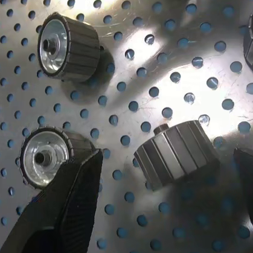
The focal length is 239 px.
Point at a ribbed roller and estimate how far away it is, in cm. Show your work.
Pixel: (176, 153)
Edges: (142, 171), (208, 138)
Span in the image = √((208 − 142)² + (171 − 138)²) = 74 px
Real span ≈ 3.5 cm
Depth = focal length × real span / span in the image = 239 × 3.5 / 74 = 11.3 cm
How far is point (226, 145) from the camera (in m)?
0.124
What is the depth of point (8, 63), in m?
0.177
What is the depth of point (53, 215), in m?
0.062
